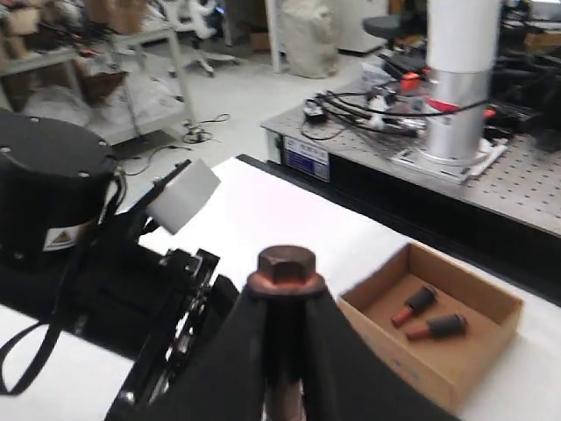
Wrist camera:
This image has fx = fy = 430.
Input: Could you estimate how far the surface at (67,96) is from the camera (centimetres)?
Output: Somewhere near 231.1 centimetres.
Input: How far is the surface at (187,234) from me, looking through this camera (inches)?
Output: Roughly 31.1 inches.
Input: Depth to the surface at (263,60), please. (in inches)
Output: Depth: 169.3 inches.
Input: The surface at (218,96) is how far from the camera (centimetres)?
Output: Roughly 351.7 centimetres.
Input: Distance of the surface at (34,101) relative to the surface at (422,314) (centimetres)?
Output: It's about 232.2 centimetres.
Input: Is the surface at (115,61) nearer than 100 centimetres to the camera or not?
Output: No
